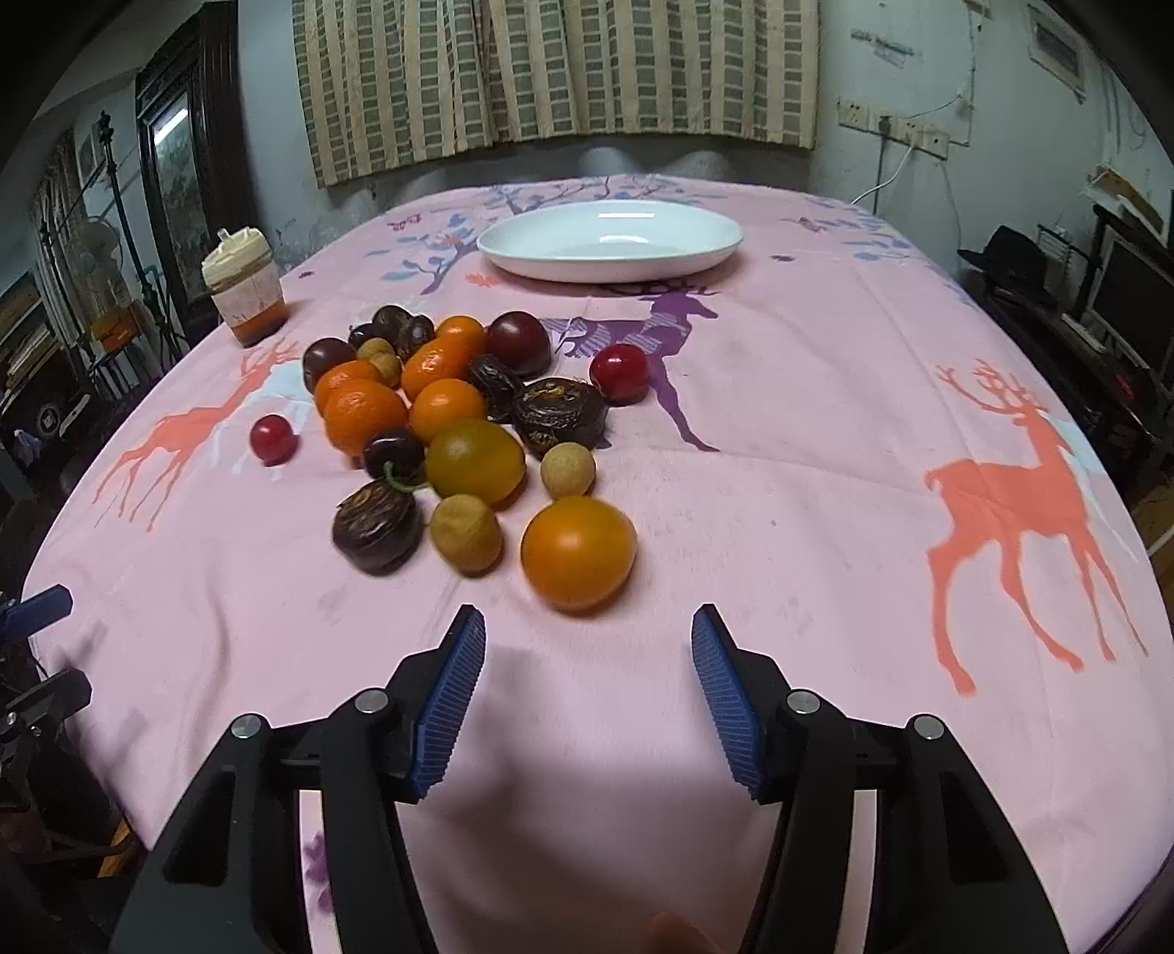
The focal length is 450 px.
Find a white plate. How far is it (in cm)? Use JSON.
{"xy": [613, 240], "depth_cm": 42.0}
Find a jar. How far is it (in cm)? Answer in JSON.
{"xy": [242, 279], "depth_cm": 31.6}
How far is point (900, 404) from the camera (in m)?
0.216
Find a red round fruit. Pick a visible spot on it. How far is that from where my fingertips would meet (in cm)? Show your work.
Where the fingertips would meet: pixel (593, 624), depth ≈ 12.9 cm
Red round fruit: pixel (621, 365), depth ≈ 22.1 cm
Ahead = object depth - fingertip depth = 22.1 - 12.9 = 9.2 cm
Right of the fingertips ≈ 1.5 cm
Down from the fingertips ≈ -10.4 cm
Straight-line distance = √(ahead² + right² + down²) = √(9.2² + 1.5² + (-10.4)²) = 14.0 cm
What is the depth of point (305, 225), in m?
1.155
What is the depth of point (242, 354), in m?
0.353
